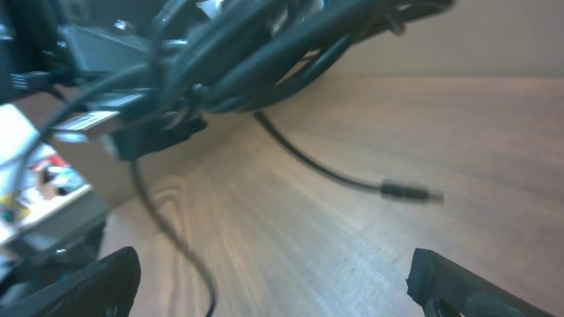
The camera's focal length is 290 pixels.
1. please estimate depth for pixel <322, 77>
The distance between the camera and pixel <322, 77> comes out to 94.3cm.
2. I want to know how far pixel <472, 261> is from the camera.
Pixel <472, 261> is at a depth of 26.4cm.
3. Work out how far pixel <454, 19> is from the camera's viewpoint.
The camera is separated from pixel <454, 19> by 49.5cm.
4. Which of pixel <214, 83> and pixel <474, 157> is at the greater distance from the camera?
Ranking pixel <214, 83> and pixel <474, 157> by depth, the farther comes out as pixel <474, 157>.
